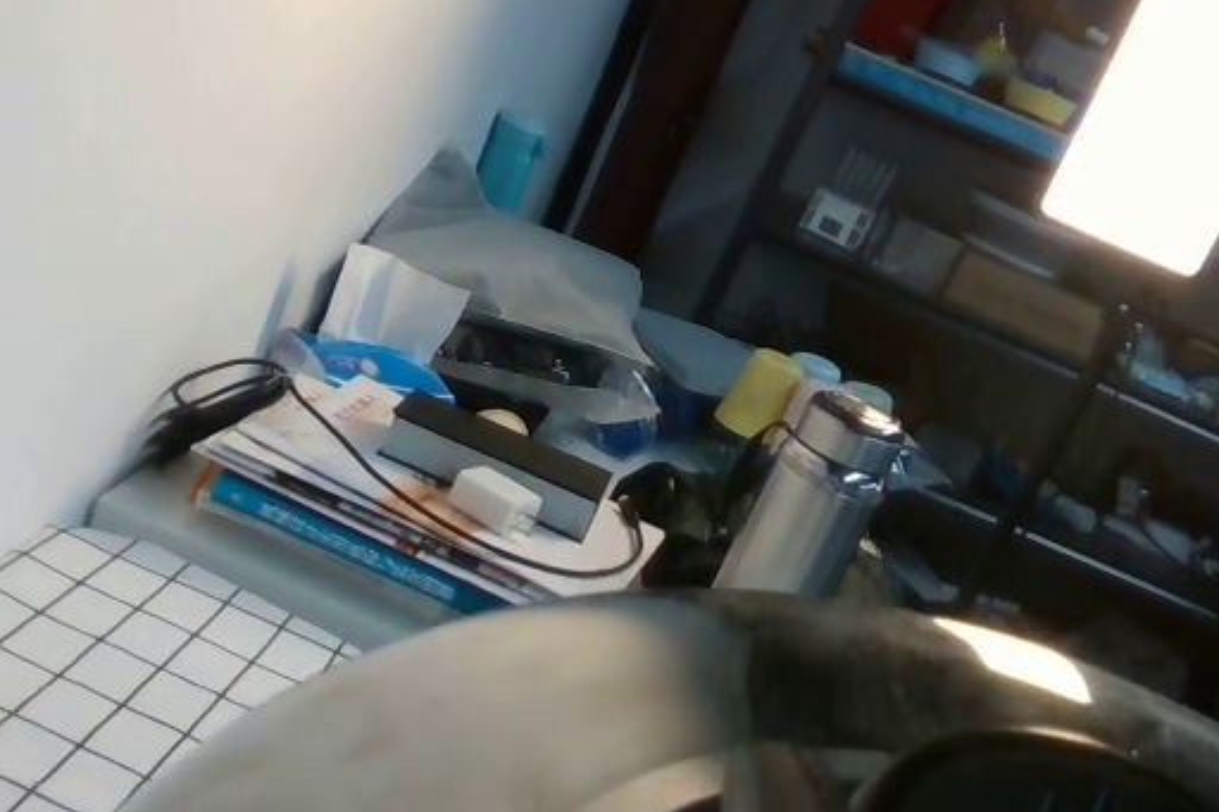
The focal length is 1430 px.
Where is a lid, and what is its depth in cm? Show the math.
Position in the image: (841, 427)
Edges: (808, 408), (896, 459)
Span in the image = sqrt((896 - 808)^2 + (459 - 408)^2) = 102 px
True span: about 4.2 cm
Distance = focal length * true span / span in the image = 1430 * 4.2 / 102 = 58.9 cm
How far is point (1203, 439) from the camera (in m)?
1.551
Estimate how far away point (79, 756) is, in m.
0.635
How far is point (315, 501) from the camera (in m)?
0.745
